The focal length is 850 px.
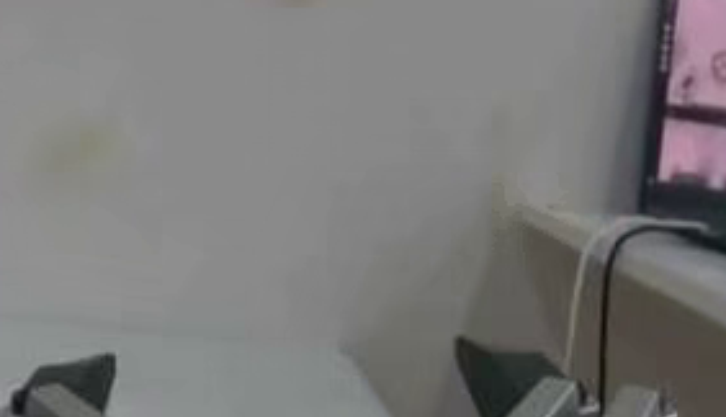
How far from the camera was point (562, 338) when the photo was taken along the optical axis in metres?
0.828

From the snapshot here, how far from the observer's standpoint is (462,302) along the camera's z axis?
0.813 metres

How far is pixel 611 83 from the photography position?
815mm

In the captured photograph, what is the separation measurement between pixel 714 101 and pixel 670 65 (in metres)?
0.054

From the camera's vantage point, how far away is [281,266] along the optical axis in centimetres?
75.2

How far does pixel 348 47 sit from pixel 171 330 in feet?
0.951

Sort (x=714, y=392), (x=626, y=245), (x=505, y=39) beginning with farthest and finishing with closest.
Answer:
(x=714, y=392), (x=505, y=39), (x=626, y=245)

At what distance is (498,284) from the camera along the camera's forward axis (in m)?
0.820

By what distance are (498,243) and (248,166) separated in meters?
0.248

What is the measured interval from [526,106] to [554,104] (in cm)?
2.8

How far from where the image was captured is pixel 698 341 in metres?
0.859

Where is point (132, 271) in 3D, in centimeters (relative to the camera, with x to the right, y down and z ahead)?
(-19.8, 5.4, 71.2)

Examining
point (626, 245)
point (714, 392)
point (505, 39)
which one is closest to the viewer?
point (626, 245)

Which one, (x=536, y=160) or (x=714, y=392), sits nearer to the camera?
(x=536, y=160)

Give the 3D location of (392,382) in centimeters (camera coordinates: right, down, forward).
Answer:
(2.4, 16.1, 80.8)

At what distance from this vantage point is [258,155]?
0.727 m

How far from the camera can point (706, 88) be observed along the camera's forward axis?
0.810m

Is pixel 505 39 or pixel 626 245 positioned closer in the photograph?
pixel 626 245

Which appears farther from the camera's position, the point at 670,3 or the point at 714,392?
the point at 714,392

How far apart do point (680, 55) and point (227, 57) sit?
1.349 ft

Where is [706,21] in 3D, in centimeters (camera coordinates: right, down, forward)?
(31.0, -17.1, 81.1)

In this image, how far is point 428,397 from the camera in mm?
822

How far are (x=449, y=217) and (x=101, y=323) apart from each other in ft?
1.063
